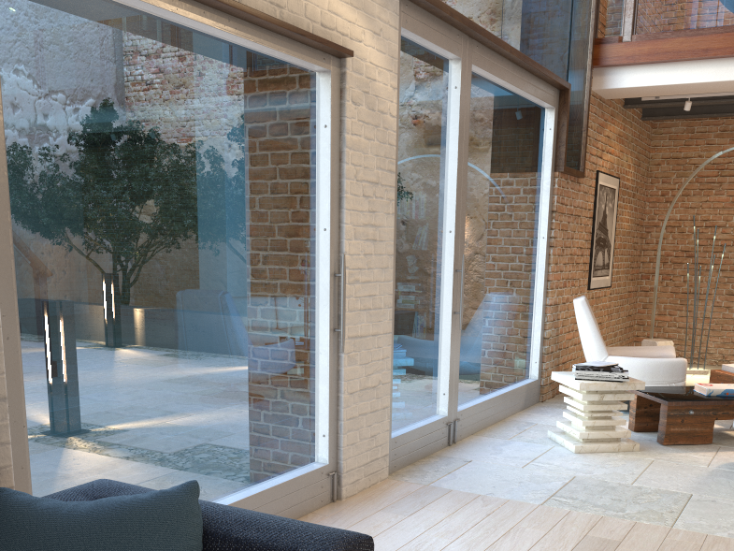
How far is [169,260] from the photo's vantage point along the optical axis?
3350 millimetres

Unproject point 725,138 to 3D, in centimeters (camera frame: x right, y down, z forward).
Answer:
(431, -161, 1015)

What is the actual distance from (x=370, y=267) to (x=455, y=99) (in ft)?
5.21

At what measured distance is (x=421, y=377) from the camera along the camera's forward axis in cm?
538

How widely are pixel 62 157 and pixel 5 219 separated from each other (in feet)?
1.18

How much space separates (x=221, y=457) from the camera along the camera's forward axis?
3.62 m

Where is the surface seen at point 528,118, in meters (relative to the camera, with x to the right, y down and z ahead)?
(1.31, -1.24, 6.90)

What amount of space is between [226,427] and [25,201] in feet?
4.44

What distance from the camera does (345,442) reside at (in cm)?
437

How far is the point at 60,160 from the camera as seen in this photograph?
2904mm

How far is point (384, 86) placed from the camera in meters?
4.62

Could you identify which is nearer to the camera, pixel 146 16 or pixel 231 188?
pixel 146 16

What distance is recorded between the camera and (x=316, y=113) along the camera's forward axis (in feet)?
13.9

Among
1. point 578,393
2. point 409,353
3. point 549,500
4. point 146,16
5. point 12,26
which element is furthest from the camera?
point 578,393

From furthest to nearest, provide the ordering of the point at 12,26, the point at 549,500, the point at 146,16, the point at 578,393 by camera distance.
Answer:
1. the point at 578,393
2. the point at 549,500
3. the point at 146,16
4. the point at 12,26

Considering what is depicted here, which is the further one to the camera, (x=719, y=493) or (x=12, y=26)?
(x=719, y=493)

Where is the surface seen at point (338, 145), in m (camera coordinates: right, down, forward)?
(-0.14, -0.64, 4.30)

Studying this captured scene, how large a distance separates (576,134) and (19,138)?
5816 mm

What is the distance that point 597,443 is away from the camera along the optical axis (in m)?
5.58

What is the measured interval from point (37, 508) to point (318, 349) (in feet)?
7.64

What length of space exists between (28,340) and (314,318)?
1722 mm

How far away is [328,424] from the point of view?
14.1 feet

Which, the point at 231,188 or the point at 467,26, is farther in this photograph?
the point at 467,26
